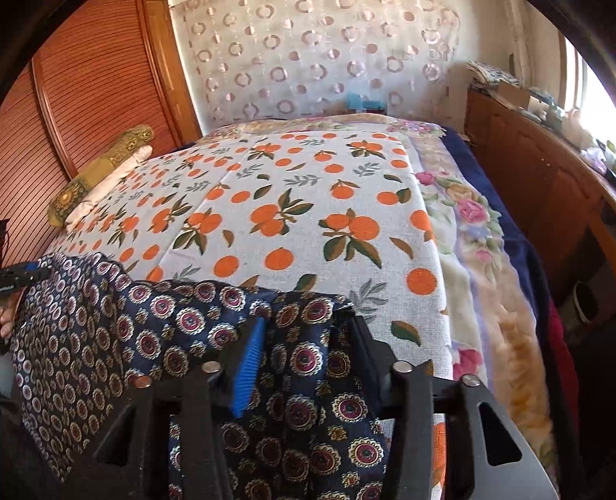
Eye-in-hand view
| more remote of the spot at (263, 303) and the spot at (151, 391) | spot at (263, 303) |
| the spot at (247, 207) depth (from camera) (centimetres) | 24.4 |
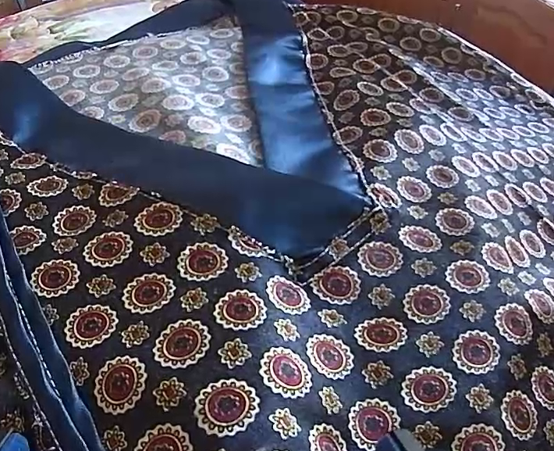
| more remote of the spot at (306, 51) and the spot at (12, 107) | spot at (306, 51) |
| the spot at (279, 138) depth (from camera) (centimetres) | 21.4 |
